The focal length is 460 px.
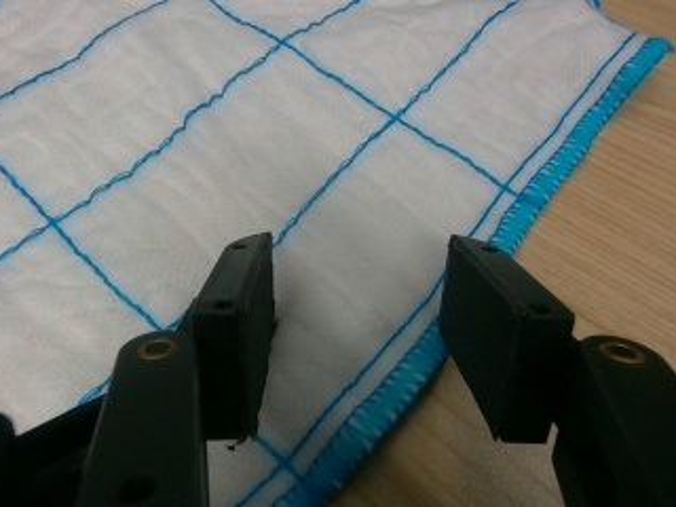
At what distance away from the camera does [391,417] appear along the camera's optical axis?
0.102 metres

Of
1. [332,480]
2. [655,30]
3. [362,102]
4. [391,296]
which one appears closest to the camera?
[332,480]

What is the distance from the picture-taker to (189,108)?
0.140m

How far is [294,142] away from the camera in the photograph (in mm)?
136

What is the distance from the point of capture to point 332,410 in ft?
0.334

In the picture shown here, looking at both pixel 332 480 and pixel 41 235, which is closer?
pixel 332 480

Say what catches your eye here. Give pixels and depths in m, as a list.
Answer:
- cloth [129, 136]: 0.134 m

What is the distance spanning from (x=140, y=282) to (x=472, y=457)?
0.286ft

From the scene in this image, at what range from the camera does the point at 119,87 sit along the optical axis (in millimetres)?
143

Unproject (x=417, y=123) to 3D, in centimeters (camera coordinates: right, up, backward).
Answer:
(2.4, 4.0, -14.2)

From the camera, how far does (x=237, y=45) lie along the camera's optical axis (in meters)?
0.154

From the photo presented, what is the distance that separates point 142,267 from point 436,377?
7.7cm

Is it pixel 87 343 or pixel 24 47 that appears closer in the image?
pixel 87 343

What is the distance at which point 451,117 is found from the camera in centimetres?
14.5

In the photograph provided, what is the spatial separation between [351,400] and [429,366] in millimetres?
20

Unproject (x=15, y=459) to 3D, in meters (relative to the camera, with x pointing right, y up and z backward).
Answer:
(-0.040, -0.026, -0.055)

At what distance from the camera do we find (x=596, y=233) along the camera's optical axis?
5.07 inches

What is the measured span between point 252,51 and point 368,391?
11.6 centimetres
